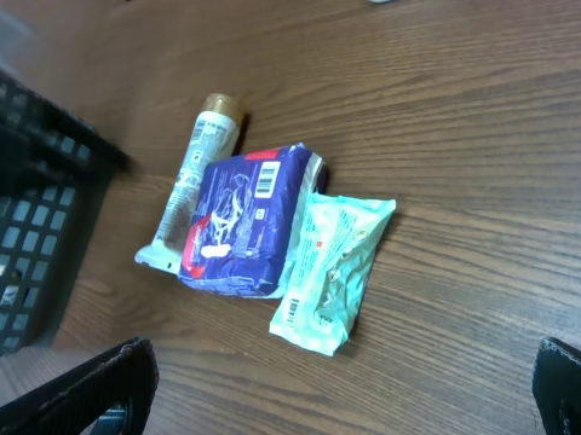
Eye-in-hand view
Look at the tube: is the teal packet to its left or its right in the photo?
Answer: right
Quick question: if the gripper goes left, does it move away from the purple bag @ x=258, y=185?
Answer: No.
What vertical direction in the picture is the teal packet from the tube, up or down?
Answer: down
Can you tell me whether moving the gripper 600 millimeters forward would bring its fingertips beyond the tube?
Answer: Yes.
